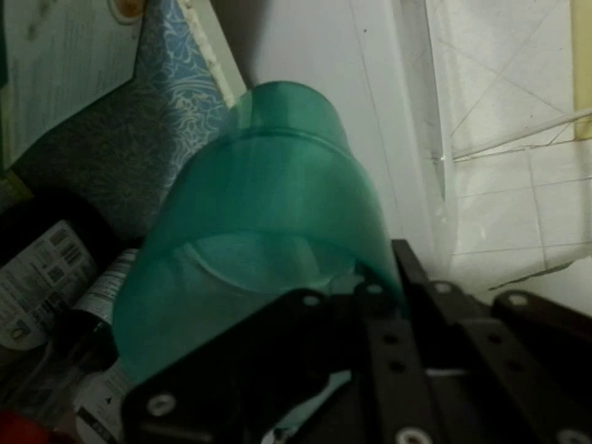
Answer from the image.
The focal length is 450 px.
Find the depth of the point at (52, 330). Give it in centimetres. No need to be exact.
32 centimetres
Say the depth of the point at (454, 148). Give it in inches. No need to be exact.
25 inches
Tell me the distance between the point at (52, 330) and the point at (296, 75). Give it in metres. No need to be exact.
0.26 metres
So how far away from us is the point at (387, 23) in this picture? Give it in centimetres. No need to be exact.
31 centimetres
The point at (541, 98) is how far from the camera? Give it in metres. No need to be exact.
0.55 metres
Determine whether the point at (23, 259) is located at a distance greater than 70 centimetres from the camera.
No
